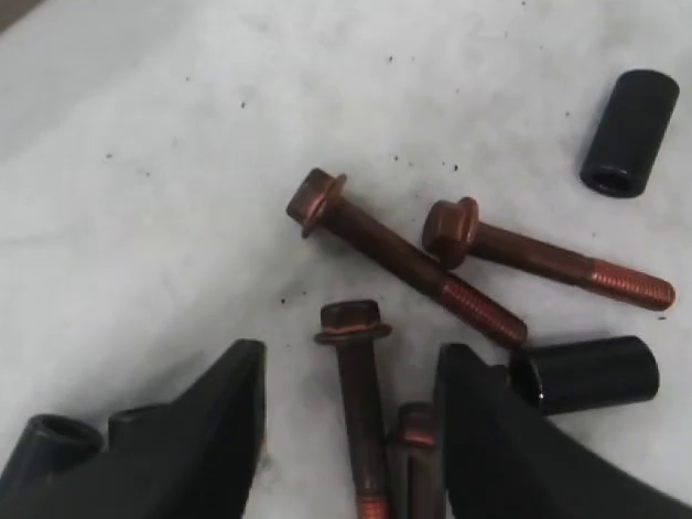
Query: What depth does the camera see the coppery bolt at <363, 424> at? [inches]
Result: around 5.6 in
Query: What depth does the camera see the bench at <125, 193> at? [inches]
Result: around 5.8 in
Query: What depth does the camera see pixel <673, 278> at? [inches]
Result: around 6.5 in
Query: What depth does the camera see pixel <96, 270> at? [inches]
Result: around 5.7 in
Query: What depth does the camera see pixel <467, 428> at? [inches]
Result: around 4.0 in
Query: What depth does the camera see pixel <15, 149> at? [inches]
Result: around 5.7 in
